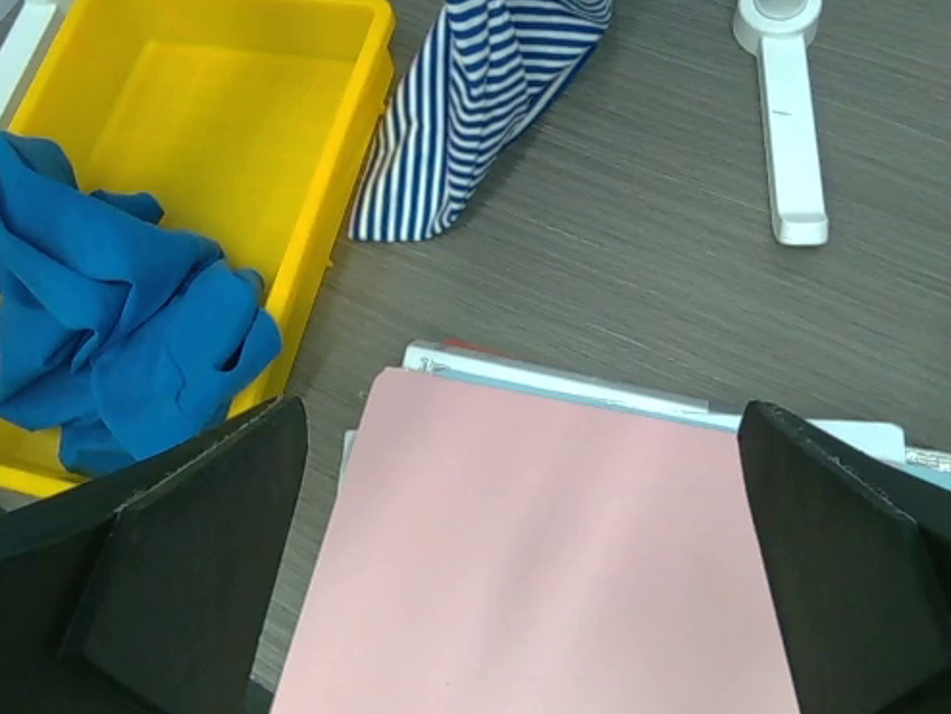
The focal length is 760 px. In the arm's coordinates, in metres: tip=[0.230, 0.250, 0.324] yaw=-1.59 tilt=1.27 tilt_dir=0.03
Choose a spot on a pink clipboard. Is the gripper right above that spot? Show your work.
Pink clipboard: at (539, 609)
Spot straight below the gripper: (600, 560)
Offset right in the image ≈ -0.033 m
Offset up in the image ≈ -0.026 m
Image right, in the arm's axes = (cos(yaw), sin(yaw)) = (cos(-1.59), sin(-1.59)) = (-0.019, -1.000)
Image up, in the arm's axes = (-sin(yaw), cos(yaw)) = (1.000, -0.019)
Move = offset right × image right + offset up × image up = -0.033 × (-0.019, -1.000) + (-0.026) × (1.000, -0.019) = (-0.025, 0.033) m
Goal = tip + move = (0.230, 0.250) + (-0.025, 0.033) = (0.205, 0.283) m
Length of the move = √((-0.025)² + 0.033²) = 0.041 m
Lined up (within 0.02 m)? 0.041 ≥ 0.02, so no
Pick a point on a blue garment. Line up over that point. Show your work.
Blue garment: at (126, 339)
Spot straight below the gripper: (600, 560)
Offset right in the image ≈ -0.279 m
Offset up in the image ≈ 0.124 m
Image right, in the arm's axes = (cos(yaw), sin(yaw)) = (cos(-1.59), sin(-1.59)) = (-0.019, -1.000)
Image up, in the arm's axes = (-sin(yaw), cos(yaw)) = (1.000, -0.019)
Move = offset right × image right + offset up × image up = -0.279 × (-0.019, -1.000) + 0.124 × (1.000, -0.019) = (0.129, 0.277) m
Goal = tip + move = (0.230, 0.250) + (0.129, 0.277) = (0.359, 0.527) m
Length of the move = √(0.129² + 0.277²) = 0.306 m
Lined up already (within 0.02 m)? 0.306 ≥ 0.02, so no
